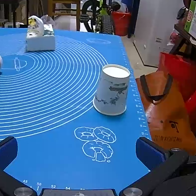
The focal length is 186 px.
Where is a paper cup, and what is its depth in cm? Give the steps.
Position in the image: (113, 89)
Endpoints: (108, 115), (113, 64)
Size in pixels = sqrt((113 - 108)^2 + (115 - 64)^2) = 51 px
True size ≈ 9.5 cm
Distance from the camera = focal length * true size / size in pixels = 186 * 9.5 / 51 = 34.6 cm
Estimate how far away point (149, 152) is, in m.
0.11
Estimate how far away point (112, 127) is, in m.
0.32
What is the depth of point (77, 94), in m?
0.39
